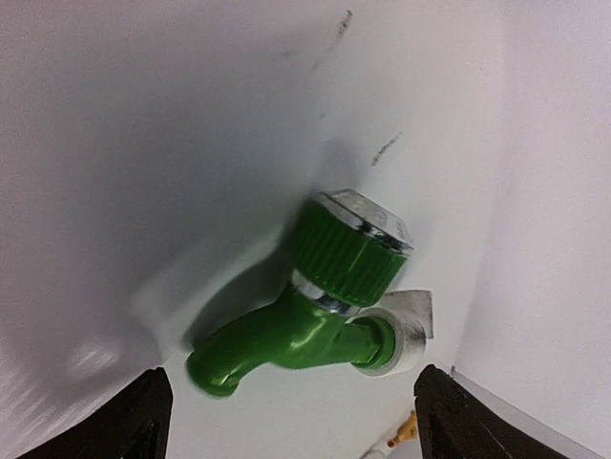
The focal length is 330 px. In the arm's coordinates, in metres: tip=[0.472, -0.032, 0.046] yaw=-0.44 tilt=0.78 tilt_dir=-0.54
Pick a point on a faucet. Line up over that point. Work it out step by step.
Faucet: pixel (325, 316)
Going straight down, the gripper lands at: (262, 357)
Offset right in the picture ≈ 0.023 m
Offset up in the picture ≈ 0.011 m
Picture right, in the arm's axes = (cos(yaw), sin(yaw)) = (cos(-0.44), sin(-0.44)) = (0.905, -0.426)
Picture up, in the arm's axes = (-sin(yaw), cos(yaw)) = (0.426, 0.905)
Move = offset right × picture right + offset up × picture up = 0.023 × (0.905, -0.426) + 0.011 × (0.426, 0.905) = (0.026, 0.000) m
Target = tip + move = (0.472, -0.032) + (0.026, 0.000) = (0.498, -0.032) m
Distance to move = √(0.026² + 0.000²) = 0.026 m
Lined up before moving (within 0.02 m)? 0.026 ≥ 0.02, so no
